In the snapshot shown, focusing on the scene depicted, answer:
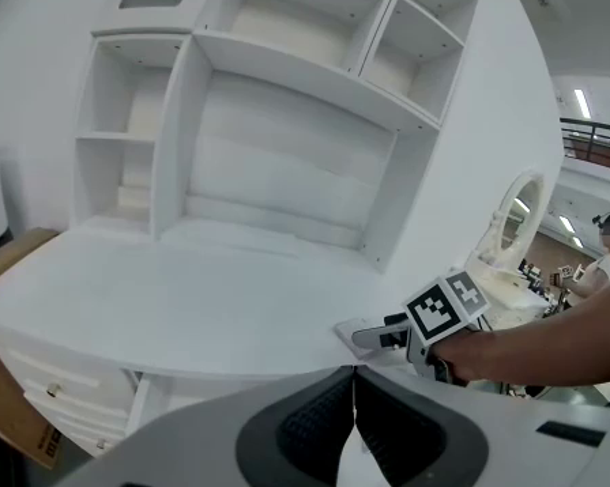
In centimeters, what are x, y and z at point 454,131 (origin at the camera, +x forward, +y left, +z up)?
(72.8, -64.2, 53.7)

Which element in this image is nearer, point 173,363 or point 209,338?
point 173,363

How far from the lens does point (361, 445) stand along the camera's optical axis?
25.3cm

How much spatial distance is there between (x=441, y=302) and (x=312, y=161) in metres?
0.67

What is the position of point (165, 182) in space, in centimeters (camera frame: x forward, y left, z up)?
(51.8, 37.4, 16.4)

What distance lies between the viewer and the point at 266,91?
2.054ft

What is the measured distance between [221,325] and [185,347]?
6.6 centimetres

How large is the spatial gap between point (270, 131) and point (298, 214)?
0.31m

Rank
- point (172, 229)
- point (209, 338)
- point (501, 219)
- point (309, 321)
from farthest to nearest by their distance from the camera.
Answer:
1. point (501, 219)
2. point (172, 229)
3. point (309, 321)
4. point (209, 338)

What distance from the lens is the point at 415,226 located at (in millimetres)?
659

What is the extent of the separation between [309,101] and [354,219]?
47.6 centimetres

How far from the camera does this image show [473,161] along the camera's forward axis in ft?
2.66

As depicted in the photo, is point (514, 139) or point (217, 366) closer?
point (217, 366)

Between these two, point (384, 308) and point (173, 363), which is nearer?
point (173, 363)

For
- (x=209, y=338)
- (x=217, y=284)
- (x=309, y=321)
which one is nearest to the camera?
(x=209, y=338)

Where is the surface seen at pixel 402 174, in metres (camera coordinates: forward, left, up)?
(0.662, -0.333, 0.252)

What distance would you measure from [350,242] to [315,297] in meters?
0.45

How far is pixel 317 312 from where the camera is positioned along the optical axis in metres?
0.40

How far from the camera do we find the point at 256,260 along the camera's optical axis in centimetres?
54.9

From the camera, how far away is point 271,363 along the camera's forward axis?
0.27m

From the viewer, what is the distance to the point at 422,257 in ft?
3.21

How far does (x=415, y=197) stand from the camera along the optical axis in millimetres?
583

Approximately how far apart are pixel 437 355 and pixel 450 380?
0.05 meters
